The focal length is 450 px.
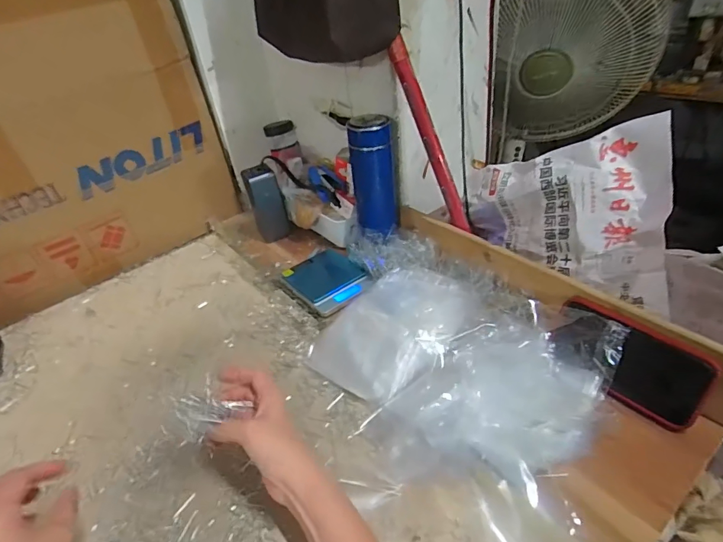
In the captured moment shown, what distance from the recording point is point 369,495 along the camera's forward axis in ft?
1.393

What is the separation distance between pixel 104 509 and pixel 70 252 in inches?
17.13

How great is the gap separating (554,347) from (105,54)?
709 mm

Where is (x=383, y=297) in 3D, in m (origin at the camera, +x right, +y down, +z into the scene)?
(0.028, 0.035, 0.588)

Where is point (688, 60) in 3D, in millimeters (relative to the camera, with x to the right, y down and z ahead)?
(1121, -720, 1527)

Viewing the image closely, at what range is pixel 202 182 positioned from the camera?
2.688 feet

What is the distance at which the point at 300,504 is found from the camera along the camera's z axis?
352 millimetres

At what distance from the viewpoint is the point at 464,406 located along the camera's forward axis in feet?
1.571

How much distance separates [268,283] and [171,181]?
0.266 meters

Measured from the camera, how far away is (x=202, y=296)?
70.5 centimetres

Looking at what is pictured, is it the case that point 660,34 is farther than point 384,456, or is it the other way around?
point 660,34

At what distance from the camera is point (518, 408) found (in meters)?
0.469

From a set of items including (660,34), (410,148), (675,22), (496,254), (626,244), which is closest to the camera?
(626,244)

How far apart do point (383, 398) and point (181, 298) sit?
38.4cm

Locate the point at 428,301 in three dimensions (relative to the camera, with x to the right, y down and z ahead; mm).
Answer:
(84, 38, 562)

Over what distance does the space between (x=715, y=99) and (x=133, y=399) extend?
6.329 ft

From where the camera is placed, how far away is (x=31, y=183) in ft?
2.067

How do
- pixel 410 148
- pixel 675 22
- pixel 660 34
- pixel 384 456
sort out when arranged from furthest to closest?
1. pixel 675 22
2. pixel 660 34
3. pixel 410 148
4. pixel 384 456

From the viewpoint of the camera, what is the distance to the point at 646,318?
0.468 metres

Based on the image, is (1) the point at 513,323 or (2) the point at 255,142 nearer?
(1) the point at 513,323

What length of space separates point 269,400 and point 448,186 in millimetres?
376

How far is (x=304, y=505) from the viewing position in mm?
351

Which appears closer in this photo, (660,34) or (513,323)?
(513,323)
